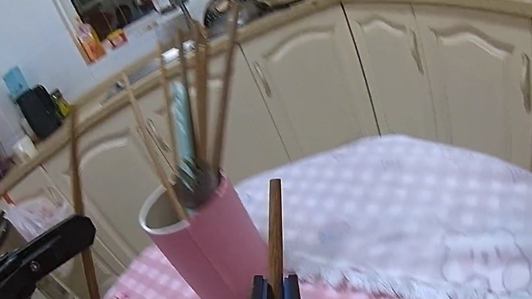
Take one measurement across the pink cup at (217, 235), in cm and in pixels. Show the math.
Actual span ≈ 7.4 cm
Edges: (175, 268), (247, 213)
Span in the image = √((247 − 175)² + (268 − 213)²) = 91 px
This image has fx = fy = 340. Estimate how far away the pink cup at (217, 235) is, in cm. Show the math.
Depth = focal length × actual span ÷ span in the image = 340 × 7.4 ÷ 91 = 27.6 cm
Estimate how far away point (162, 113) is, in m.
1.120
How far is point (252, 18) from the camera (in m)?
1.156
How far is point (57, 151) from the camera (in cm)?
103.9
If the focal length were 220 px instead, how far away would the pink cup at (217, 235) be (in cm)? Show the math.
Depth = focal length × actual span ÷ span in the image = 220 × 7.4 ÷ 91 = 17.9 cm
